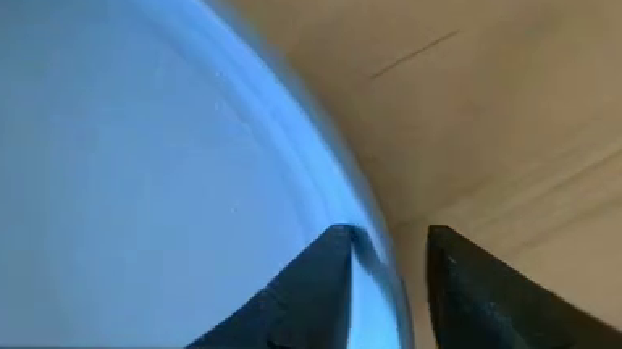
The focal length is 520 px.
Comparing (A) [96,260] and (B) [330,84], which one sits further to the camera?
(A) [96,260]

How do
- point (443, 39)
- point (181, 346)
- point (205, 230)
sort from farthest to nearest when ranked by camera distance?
point (181, 346), point (205, 230), point (443, 39)

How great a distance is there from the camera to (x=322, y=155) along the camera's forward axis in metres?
0.104

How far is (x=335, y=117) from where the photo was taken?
111mm

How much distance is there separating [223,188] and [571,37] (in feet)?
0.256

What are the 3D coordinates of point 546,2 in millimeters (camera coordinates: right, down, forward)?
(42, -31, 89)

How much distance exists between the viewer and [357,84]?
106mm

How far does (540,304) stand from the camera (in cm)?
6.9

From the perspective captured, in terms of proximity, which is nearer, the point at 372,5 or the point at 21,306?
the point at 372,5

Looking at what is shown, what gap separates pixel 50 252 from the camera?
14.4 centimetres

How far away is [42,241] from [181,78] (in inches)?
2.64

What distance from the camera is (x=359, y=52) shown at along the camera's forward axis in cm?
10.2

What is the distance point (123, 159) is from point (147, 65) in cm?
2.5

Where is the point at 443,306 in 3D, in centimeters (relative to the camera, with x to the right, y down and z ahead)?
(2.3, 2.3, 8.9)

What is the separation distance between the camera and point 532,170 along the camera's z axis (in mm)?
106

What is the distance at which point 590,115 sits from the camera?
97mm

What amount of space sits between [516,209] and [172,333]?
0.097m

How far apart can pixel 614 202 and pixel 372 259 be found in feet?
0.171

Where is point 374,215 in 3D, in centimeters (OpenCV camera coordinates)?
(1.3, 0.8, 10.3)

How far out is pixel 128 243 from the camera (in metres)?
0.136

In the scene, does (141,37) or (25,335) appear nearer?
(141,37)

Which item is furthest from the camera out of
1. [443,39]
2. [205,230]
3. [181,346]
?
[181,346]
